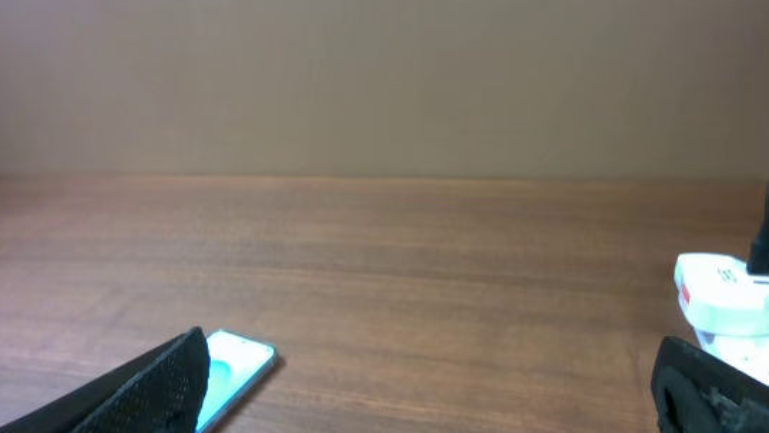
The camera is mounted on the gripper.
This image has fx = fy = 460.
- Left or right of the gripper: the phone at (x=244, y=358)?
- Left.
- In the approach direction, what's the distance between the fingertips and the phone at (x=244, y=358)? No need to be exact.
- 0.19 metres.
